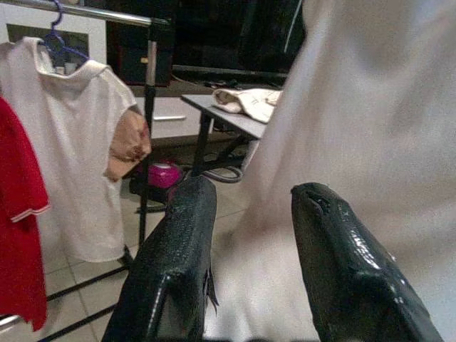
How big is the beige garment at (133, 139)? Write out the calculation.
Real span ≈ 15.3 cm
Edge pixels: (121, 177), (141, 115)
Span in the image = √((141 − 121)² + (177 − 115)²) = 65 px
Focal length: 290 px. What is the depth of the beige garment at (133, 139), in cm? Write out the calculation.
Distance from the camera = focal length × real span ÷ span in the image = 290 × 15.3 ÷ 65 = 68.3 cm
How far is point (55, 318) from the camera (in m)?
0.892
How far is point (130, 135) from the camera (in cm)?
62.7
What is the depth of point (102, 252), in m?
0.808
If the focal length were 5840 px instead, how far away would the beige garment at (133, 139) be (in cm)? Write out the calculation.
Distance from the camera = focal length × real span ÷ span in the image = 5840 × 15.3 ÷ 65 = 1374.6 cm
